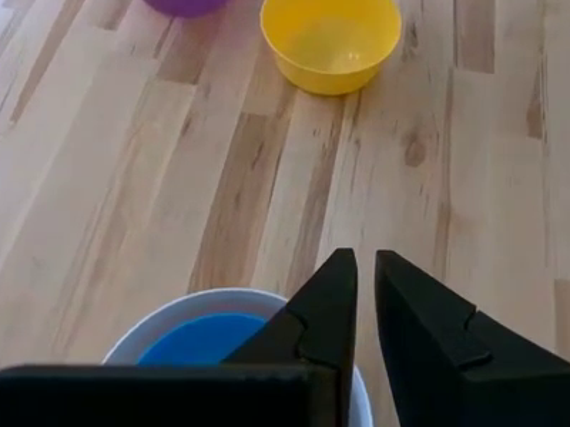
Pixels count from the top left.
<question>Is the blue bowl at (x=201, y=342) positioned to the left or right of the gripper in this frame?</question>
<answer>left</answer>
<question>Would a 9 cm advance of the TCP along its approach vector fall short of the blue bowl at (x=201, y=342)?</question>
<answer>yes</answer>
<question>How far should I advance the hand so its fingertips are level with the white round plastic bowl at (x=258, y=302), in cm? Number only.</question>
<answer>14.7</answer>
<question>Is the white round plastic bowl at (x=258, y=302) found on the right side of the jaws from the camera's view?</question>
<answer>no</answer>
<question>Q: lateral offset of the yellow bowl at (x=328, y=13) from the end effector's fingertips. [cm] Number only. Use signs: + is right.</question>
<answer>-0.8</answer>
<question>Is the blue bowl at (x=201, y=342) higher or lower than the gripper's aim point in the wrist camera, and by what distance, in cm? Number only. Positive means up.</question>
<answer>-12.3</answer>
